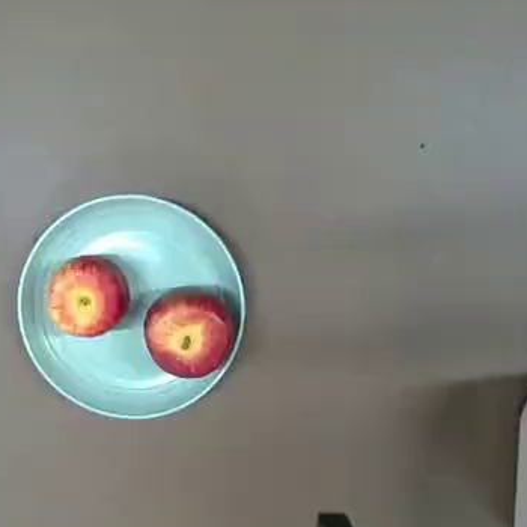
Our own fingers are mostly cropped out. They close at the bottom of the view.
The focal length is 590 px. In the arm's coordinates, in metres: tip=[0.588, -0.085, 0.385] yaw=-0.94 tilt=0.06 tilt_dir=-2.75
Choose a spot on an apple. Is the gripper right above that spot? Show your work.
Apple: pixel (88, 286)
Spot straight below the gripper: (180, 323)
Gap right in the image: about -0.074 m
Gap up in the image: about 0.029 m
Image right, in the arm's axes = (cos(yaw), sin(yaw)) = (cos(-0.94), sin(-0.94)) = (0.590, -0.808)
Image up, in the arm's axes = (-sin(yaw), cos(yaw)) = (0.808, 0.590)
Move = gap right * image right + gap up * image up = -0.074 * (0.590, -0.808) + 0.029 * (0.808, 0.590) = (-0.020, 0.077) m
New position = tip + move = (0.588, -0.085) + (-0.020, 0.077) = (0.568, -0.008) m
Distance to move = sqrt((-0.020)^2 + 0.077^2) = 0.080 m
Lined up (within 0.02 m)? 0.080 >= 0.02, so no
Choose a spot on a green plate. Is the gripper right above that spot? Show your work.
Green plate: pixel (164, 249)
Spot straight below the gripper: (180, 323)
Gap right in the image: about -0.016 m
Gap up in the image: about 0.056 m
Image right, in the arm's axes = (cos(yaw), sin(yaw)) = (cos(-0.94), sin(-0.94)) = (0.590, -0.808)
Image up, in the arm's axes = (-sin(yaw), cos(yaw)) = (0.808, 0.590)
Move = gap right * image right + gap up * image up = -0.016 * (0.590, -0.808) + 0.056 * (0.808, 0.590) = (0.036, 0.046) m
New position = tip + move = (0.588, -0.085) + (0.036, 0.046) = (0.624, -0.039) m
Distance to move = sqrt(0.036^2 + 0.046^2) = 0.058 m
Lined up (within 0.02 m)? 0.058 >= 0.02, so no
